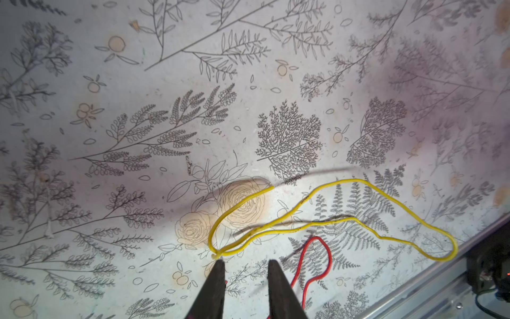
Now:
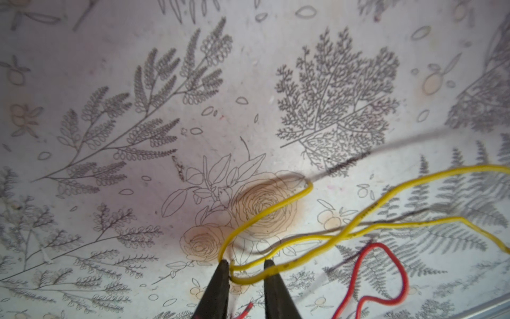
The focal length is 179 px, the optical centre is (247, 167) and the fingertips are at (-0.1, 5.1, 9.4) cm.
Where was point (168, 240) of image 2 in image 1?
[166, 222]
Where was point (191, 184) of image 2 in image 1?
[194, 177]
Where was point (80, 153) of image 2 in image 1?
[119, 143]
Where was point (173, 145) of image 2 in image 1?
[188, 149]
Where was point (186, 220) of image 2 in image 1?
[184, 206]
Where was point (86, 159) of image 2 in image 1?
[122, 148]
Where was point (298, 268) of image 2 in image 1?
[262, 257]
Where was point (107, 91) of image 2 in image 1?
[154, 107]
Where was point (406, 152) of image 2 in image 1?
[328, 174]
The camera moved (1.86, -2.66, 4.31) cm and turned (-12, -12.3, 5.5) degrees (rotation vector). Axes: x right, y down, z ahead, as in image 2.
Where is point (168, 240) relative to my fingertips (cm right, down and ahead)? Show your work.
Match in image 1: (166, 222)
Lens distortion: small
Corrected for the turn = (166, 222) rotated by (12, 12.3, -5.5) degrees = (214, 186)
Parallax in y = 186 - 240 = -54 px
Pixels from centre = 186 - 167 = 19 px
Depth = (focal length * move down - pixels from centre * move ahead) / parallax = (179 * (-2.66) - 19 * 4.31) / (-54) = (-476.14 - 81.89) / (-54) = -558.03 / (-54) = 10.3 cm
Right of the camera ~ -4.6 cm
Down from the camera ~ 3.9 cm
From the fingertips = (right, down, depth) - fingertips = (-4.6, 3.9, 10.3) - (-0.1, 5.1, 9.4) = (-4.5, -1.2, 0.9) cm
Would closing now pinch that exact spot? maybe
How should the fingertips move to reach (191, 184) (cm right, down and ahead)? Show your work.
Match in image 1: (194, 177)
Lens distortion: small
Corrected for the turn = (194, 177) rotated by (12, 12.3, -5.5) degrees = (233, 143)
Parallax in x = 233 - 191 = 42 px
Pixels from centre = 233 - 247 = -14 px
Depth = (focal length * move right - pixels from centre * move ahead) / parallax = (179 * 1.86 - (-14) * 4.31) / 42 = (332.94 - (-60.34)) / 42 = 393.28 / 42 = 9.4 cm
Right of the camera = (x - centre x) * depth / focal length = (191 - 247) * 9.4 / 179 = -2.9 cm
Down from the camera = (y - centre y) * depth / focal length = (184 - 167) * 9.4 / 179 = 0.9 cm
From the fingertips = (right, down, depth) - fingertips = (-2.9, 0.9, 9.4) - (-0.1, 5.1, 9.4) = (-2.8, -4.2, 0.0) cm
Would closing now pinch that exact spot? no
